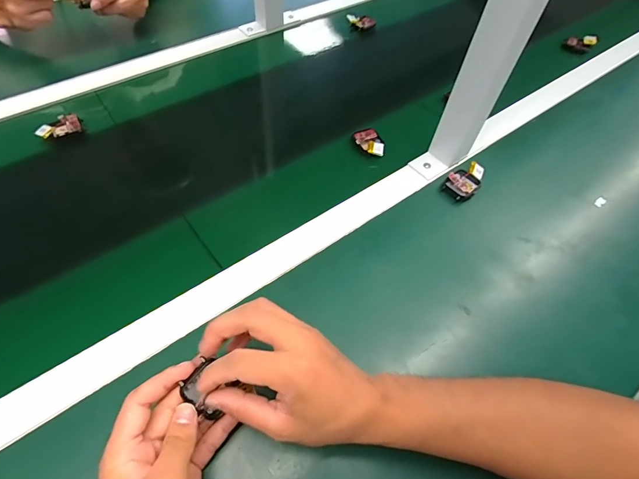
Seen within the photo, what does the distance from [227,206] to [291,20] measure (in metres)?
0.393

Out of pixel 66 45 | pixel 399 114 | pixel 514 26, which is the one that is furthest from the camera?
pixel 66 45

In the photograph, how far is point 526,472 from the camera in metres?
0.278

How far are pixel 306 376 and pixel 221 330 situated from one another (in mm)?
68

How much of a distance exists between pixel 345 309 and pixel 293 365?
149 millimetres

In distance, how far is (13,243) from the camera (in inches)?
38.70

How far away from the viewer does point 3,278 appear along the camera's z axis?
996 millimetres

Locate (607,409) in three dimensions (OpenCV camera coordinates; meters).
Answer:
(0.213, 0.126, 0.284)

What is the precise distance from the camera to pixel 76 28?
753 mm

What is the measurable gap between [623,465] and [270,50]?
777mm

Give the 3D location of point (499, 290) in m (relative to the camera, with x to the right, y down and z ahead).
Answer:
(0.195, 0.056, 0.413)

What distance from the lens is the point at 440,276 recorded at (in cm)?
42.0

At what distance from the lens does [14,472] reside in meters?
0.285

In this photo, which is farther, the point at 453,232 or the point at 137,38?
the point at 137,38

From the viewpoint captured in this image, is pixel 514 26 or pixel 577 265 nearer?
pixel 514 26

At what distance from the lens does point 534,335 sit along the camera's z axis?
1.261 feet

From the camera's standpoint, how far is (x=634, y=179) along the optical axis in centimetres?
50.4

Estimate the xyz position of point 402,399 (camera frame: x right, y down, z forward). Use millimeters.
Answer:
(62, 120, 283)

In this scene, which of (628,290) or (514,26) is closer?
(514,26)

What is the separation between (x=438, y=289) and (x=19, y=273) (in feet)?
3.799

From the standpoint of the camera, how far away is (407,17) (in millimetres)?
1004

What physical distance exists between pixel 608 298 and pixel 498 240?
0.400ft

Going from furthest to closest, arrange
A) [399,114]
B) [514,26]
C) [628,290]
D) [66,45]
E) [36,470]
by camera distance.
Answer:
1. [66,45]
2. [399,114]
3. [628,290]
4. [514,26]
5. [36,470]
